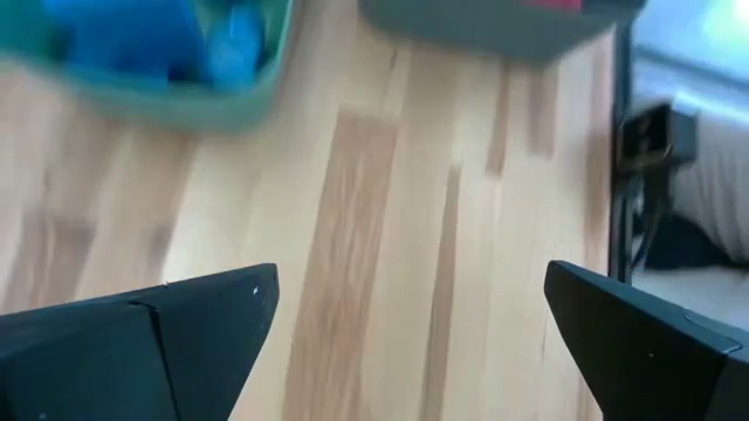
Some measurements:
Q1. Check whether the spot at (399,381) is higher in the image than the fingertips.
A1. no

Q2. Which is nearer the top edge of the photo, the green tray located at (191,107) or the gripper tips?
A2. the green tray located at (191,107)

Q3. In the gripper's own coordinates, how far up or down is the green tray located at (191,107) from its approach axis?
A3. 0.041 meters up

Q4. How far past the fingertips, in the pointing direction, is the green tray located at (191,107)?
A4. 0.106 meters

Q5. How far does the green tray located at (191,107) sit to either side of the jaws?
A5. 0.108 meters left

